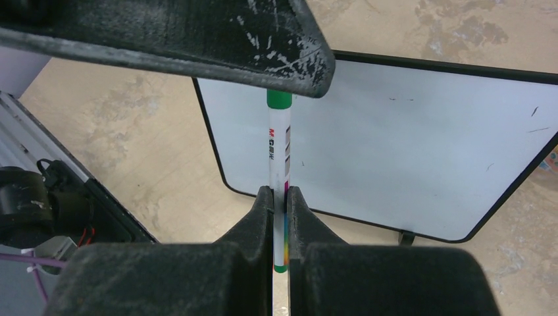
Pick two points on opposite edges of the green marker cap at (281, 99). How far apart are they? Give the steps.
Physical span ~ 1.0 cm
Edge pixels: (267, 99), (291, 99)
Apparent span = 291 - 267 = 24 px
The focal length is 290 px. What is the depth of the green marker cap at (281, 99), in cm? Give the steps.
Depth = focal length * physical span / apparent span = 290 * 1.0 / 24 = 12.1 cm
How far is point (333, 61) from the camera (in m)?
0.081
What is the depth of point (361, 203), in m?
0.324
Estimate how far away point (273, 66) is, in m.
0.076
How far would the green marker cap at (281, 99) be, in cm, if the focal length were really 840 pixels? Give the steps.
Depth = focal length * physical span / apparent span = 840 * 1.0 / 24 = 35.0 cm
